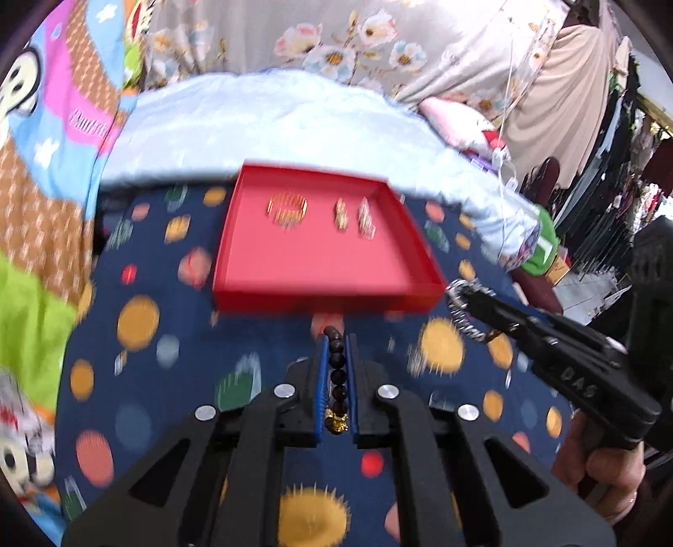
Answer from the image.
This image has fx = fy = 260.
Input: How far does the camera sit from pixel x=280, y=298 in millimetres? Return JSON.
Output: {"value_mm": 231}
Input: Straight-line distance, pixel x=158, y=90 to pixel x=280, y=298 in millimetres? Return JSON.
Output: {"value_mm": 911}
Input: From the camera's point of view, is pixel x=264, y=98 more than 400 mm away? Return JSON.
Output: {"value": true}
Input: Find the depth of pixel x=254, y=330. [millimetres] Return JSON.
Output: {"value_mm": 241}
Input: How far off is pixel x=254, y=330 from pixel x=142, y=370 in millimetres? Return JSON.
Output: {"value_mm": 122}
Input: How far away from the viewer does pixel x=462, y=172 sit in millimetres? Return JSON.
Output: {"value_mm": 690}
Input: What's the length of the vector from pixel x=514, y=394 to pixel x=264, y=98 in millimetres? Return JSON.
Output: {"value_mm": 948}
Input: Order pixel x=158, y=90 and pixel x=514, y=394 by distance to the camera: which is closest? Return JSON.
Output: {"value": "pixel x=514, y=394"}
